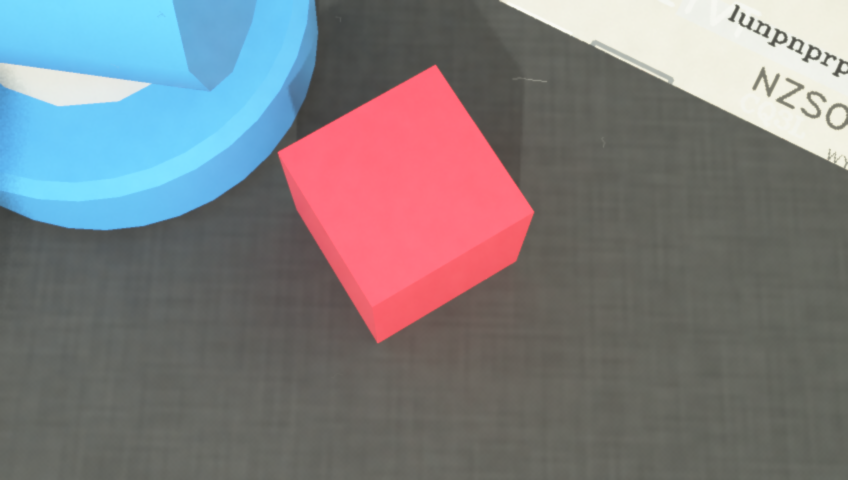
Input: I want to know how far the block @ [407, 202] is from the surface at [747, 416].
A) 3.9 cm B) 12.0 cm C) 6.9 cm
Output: B) 12.0 cm
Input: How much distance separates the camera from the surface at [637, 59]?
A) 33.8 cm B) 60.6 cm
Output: A) 33.8 cm
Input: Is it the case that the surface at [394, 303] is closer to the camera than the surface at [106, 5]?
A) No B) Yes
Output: A) No
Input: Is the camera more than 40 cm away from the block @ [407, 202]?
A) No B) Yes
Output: A) No
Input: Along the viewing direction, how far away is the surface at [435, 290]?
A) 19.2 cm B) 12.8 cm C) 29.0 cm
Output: C) 29.0 cm
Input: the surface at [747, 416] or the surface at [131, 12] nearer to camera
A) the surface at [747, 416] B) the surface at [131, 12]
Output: B) the surface at [131, 12]
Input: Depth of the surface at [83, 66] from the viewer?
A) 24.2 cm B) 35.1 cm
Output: A) 24.2 cm
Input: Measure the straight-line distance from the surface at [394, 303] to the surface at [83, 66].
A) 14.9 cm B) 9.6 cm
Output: B) 9.6 cm
